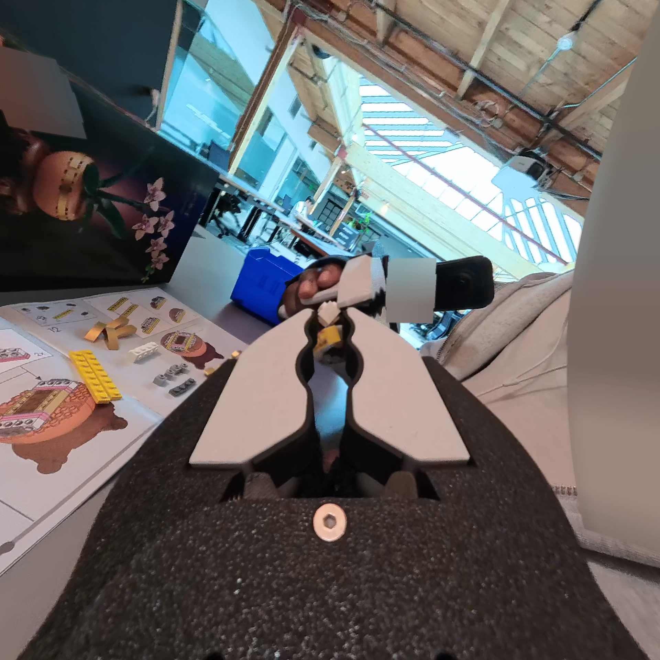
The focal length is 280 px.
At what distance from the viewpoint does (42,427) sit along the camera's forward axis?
0.179m

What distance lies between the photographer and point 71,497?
0.526 ft

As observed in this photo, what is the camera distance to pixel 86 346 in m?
0.252

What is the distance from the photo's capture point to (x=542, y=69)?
282.0 cm

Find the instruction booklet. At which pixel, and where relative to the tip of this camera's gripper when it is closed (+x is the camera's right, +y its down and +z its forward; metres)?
(53, 446), offset (-0.175, 0.082, 0.030)

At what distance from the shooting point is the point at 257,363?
93mm

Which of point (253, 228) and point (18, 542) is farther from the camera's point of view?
point (253, 228)

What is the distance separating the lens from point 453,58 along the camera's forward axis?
9.739 ft

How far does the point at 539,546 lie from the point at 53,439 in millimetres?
252

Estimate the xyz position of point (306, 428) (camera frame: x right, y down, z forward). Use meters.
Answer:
(-0.006, 0.025, 0.071)

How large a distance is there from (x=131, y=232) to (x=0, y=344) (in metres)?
0.178

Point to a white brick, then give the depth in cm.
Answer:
(143, 351), 27.7 cm

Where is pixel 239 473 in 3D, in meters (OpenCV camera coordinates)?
(-0.020, 0.032, 0.062)

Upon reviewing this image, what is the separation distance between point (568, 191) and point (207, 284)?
4892 mm

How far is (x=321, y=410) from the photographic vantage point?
39.5 cm

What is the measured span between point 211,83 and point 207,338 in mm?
5841

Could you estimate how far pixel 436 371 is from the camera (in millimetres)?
88

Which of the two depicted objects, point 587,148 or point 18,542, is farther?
point 587,148

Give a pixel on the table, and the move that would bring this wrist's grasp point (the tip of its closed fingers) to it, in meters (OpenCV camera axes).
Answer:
[210,296], offset (-0.216, -0.051, 0.357)

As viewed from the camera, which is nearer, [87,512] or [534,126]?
[87,512]

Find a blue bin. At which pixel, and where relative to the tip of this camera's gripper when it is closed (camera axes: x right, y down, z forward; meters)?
[260, 286], offset (-0.127, -0.071, 0.362)
